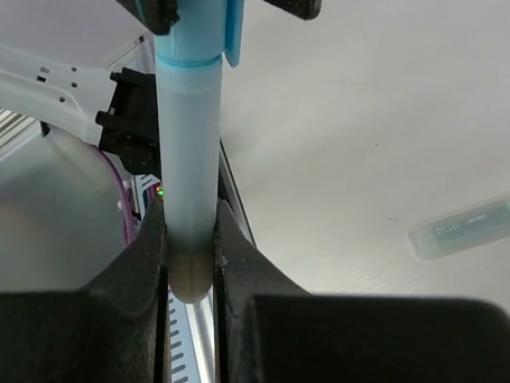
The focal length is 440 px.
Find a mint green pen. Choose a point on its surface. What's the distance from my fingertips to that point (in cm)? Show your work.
Where the fingertips would meet: pixel (195, 211), depth ≈ 14.9 cm
Mint green pen: pixel (500, 219), depth ≈ 32.3 cm
Forward = object depth - fingertip depth = 32.3 - 14.9 = 17.4 cm
Right of the fingertips ≈ 22.5 cm
Down from the fingertips ≈ 3.1 cm
Total distance = √(forward² + right² + down²) = √(17.4² + 22.5² + 3.1²) = 28.6 cm
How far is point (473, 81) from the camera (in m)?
0.390
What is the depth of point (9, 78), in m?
0.392
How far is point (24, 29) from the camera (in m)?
0.679
